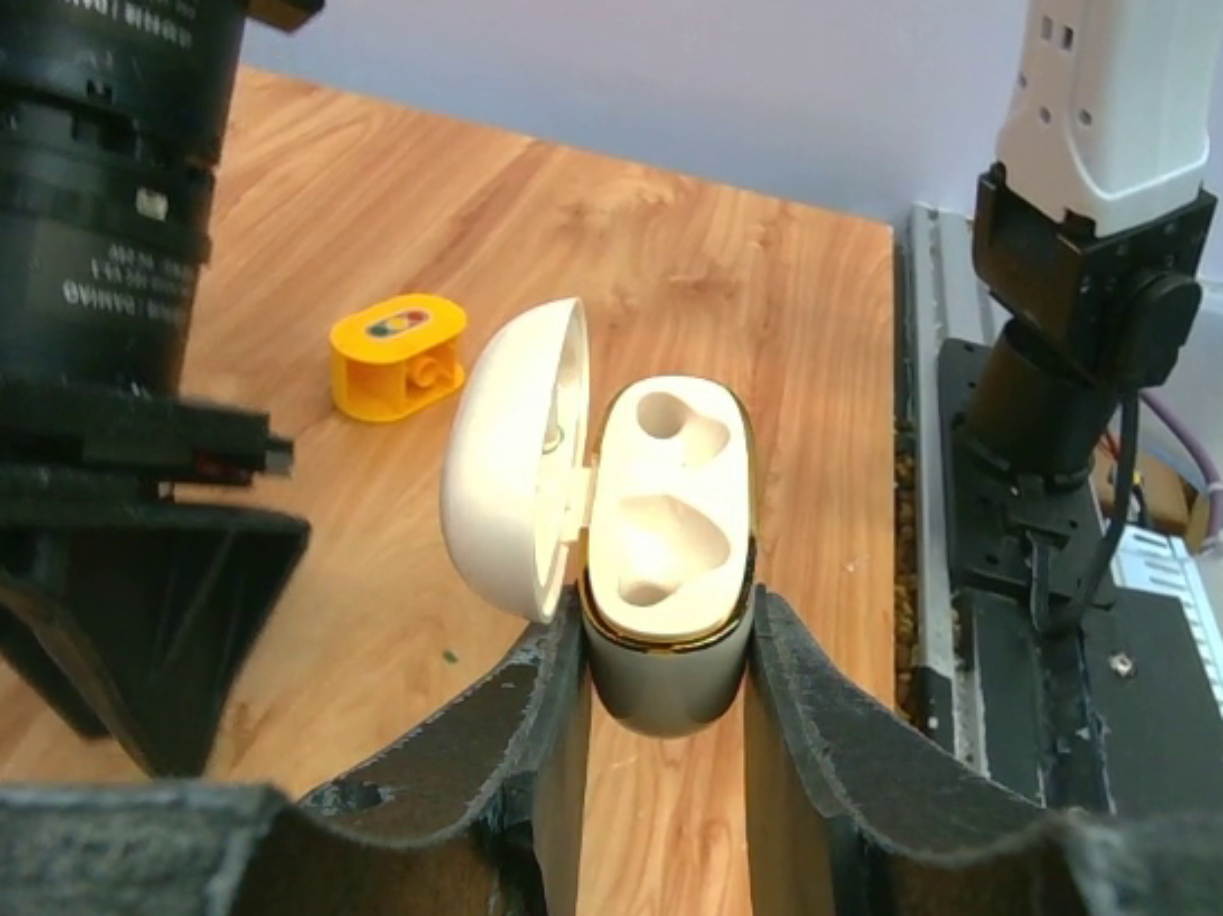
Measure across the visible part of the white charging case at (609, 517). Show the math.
Real size ≈ 4.2 cm
Edge pixels: (456, 426), (750, 601)
Apparent size = √((750 − 456)² + (601 − 426)²) = 342 px
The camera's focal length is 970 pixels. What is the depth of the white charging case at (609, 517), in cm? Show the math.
Distance = focal length × real size ÷ apparent size = 970 × 4.2 ÷ 342 = 11.9 cm
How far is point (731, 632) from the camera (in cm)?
11.7
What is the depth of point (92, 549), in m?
0.207
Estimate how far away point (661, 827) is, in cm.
29.3
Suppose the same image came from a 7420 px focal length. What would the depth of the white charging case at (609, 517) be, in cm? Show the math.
Distance = focal length × real size ÷ apparent size = 7420 × 4.2 ÷ 342 = 91.1 cm
